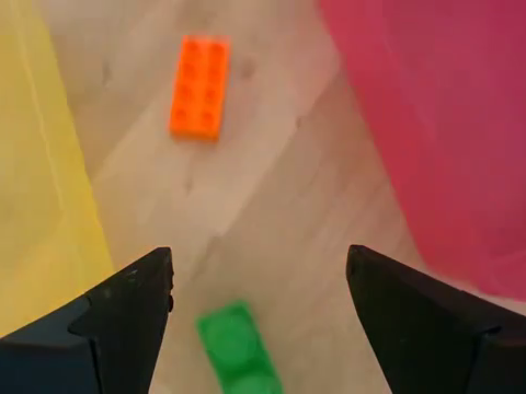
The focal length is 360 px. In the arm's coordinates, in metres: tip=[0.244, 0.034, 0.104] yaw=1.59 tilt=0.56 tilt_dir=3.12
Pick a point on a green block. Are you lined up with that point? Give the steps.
Green block: pixel (241, 349)
Spot straight below the gripper: (240, 268)
Gap right in the picture ≈ -0.002 m
Gap up in the picture ≈ -0.041 m
Picture right, in the arm's axes = (cos(yaw), sin(yaw)) = (cos(1.59), sin(1.59)) = (-0.019, 1.000)
Picture up, in the arm's axes = (-sin(yaw), cos(yaw)) = (-1.000, -0.019)
Move = gap right · picture right + gap up · picture up = -0.002 · (-0.019, 1.000) + (-0.041) · (-1.000, -0.019) = (0.041, -0.001) m
Goal = tip + move = (0.244, 0.034) + (0.041, -0.001) = (0.285, 0.033) m
Length of the move = √(0.041² + (-0.001)²) = 0.041 m
Lined up (within 0.02 m)? 0.041 ≥ 0.02, so no
